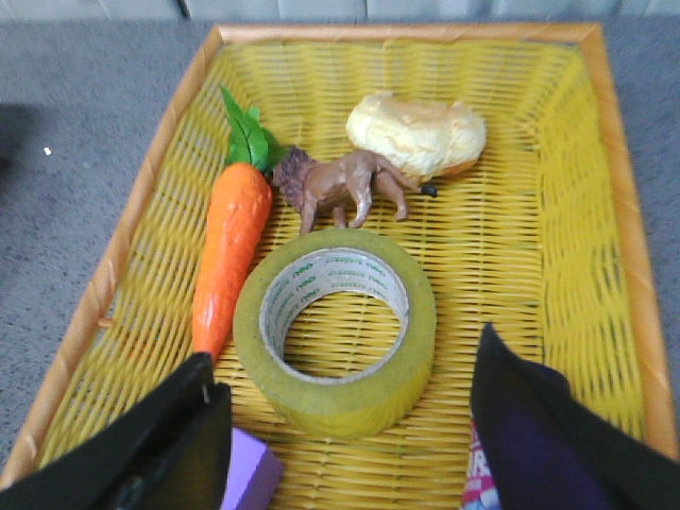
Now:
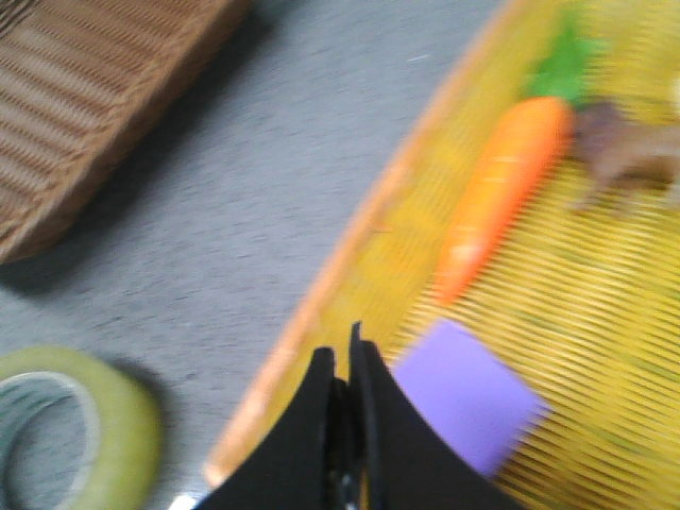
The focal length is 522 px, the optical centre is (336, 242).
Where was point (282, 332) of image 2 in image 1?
hidden
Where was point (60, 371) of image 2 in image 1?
out of view
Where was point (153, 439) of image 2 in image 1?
out of view
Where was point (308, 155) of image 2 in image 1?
[56, 270]
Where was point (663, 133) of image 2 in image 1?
[339, 163]
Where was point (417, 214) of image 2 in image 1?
[146, 297]
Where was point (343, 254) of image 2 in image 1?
[58, 363]
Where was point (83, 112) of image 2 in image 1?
out of view
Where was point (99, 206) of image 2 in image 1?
out of view
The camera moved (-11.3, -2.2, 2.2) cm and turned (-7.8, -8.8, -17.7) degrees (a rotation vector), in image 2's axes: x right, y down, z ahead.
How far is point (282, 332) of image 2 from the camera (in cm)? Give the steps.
Match in image 1: hidden, so can't triangulate
Estimated depth ~ 32.8 cm
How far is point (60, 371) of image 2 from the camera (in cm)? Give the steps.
Match in image 1: out of view, so can't triangulate
Estimated depth ~ 28.2 cm
